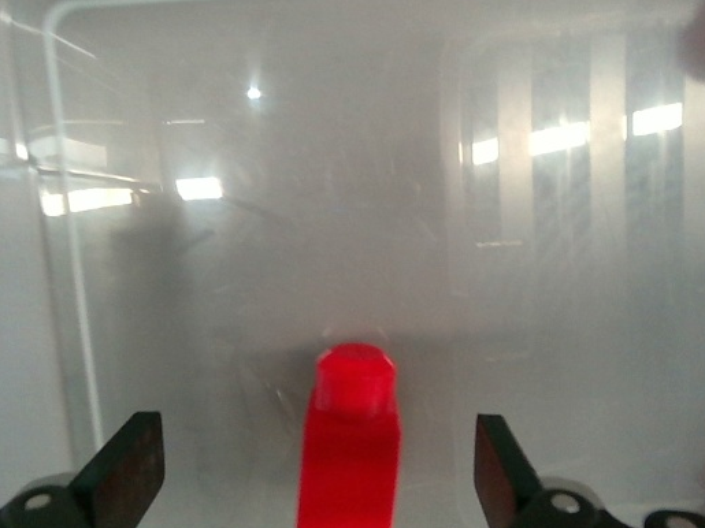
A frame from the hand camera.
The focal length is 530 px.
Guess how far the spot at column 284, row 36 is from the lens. Approx. 0.182 m
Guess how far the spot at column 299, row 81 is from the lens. Approx. 0.184 m
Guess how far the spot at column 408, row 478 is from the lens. Approx. 0.206 m
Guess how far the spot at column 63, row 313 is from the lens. Approx. 0.200 m
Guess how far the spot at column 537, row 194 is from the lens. Approx. 0.189 m
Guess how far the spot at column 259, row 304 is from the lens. Approx. 0.197 m
